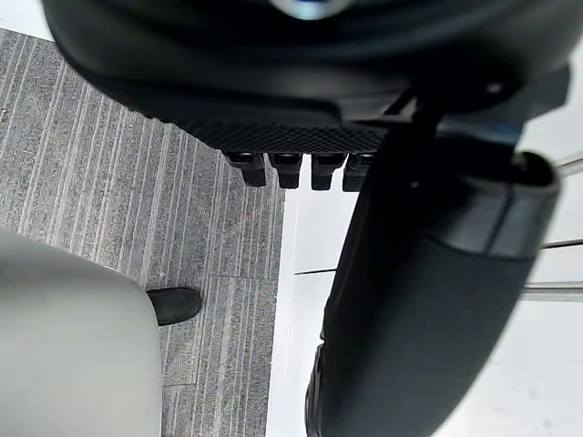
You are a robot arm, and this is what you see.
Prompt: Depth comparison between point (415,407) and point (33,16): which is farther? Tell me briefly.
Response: Point (33,16) is the farther one.

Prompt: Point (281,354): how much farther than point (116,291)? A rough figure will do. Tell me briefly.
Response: It's 0.41m farther away.

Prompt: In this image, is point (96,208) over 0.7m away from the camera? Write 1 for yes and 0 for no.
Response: 0

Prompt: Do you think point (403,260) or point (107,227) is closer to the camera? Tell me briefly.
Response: Point (403,260) is nearer.

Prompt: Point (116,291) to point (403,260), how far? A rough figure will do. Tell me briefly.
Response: Approximately 0.14m.

